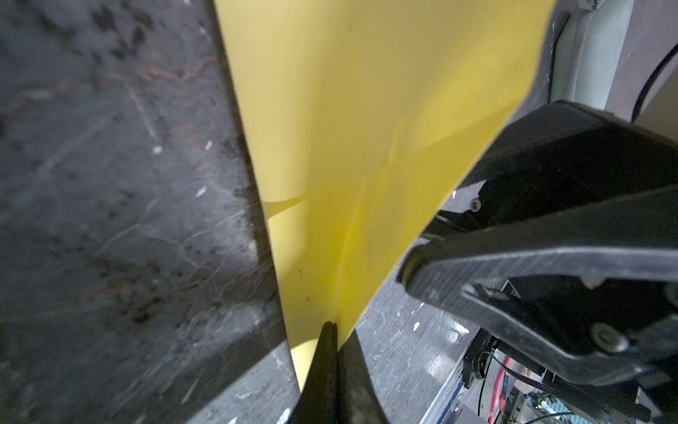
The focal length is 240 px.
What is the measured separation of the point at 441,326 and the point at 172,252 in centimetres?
23.5

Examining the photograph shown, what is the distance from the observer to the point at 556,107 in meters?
0.085

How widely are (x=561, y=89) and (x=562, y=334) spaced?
0.294 metres

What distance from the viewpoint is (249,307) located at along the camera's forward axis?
8.1 centimetres

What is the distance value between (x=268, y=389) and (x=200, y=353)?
39 mm

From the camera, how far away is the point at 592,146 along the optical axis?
8.2cm

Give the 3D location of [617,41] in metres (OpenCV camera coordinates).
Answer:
(0.283, -0.150, 0.238)

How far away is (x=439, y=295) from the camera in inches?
2.48

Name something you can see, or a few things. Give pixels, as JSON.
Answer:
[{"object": "yellow paper", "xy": [366, 147]}]

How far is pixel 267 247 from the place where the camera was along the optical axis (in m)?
0.080

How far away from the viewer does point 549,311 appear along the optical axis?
81 millimetres

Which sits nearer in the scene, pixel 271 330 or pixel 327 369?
pixel 327 369

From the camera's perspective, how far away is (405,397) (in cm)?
20.5

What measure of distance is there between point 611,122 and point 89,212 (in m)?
0.147

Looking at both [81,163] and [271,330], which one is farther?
[271,330]

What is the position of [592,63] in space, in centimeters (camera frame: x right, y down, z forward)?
(25.6, -12.8, 23.7)

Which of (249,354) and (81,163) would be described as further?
(249,354)

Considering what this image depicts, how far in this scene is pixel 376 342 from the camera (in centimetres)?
14.7
